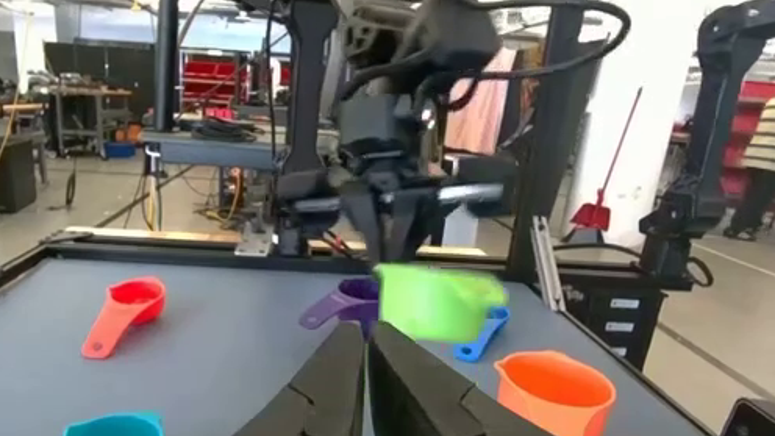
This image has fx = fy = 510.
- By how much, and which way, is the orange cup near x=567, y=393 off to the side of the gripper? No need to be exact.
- 0.19 m right
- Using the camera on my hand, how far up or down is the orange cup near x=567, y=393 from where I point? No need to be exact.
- 0.19 m down
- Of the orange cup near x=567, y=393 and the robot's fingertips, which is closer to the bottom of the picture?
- the orange cup near x=567, y=393
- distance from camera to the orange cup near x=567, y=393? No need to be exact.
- approximately 0.40 m
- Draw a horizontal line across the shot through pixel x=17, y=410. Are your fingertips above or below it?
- above
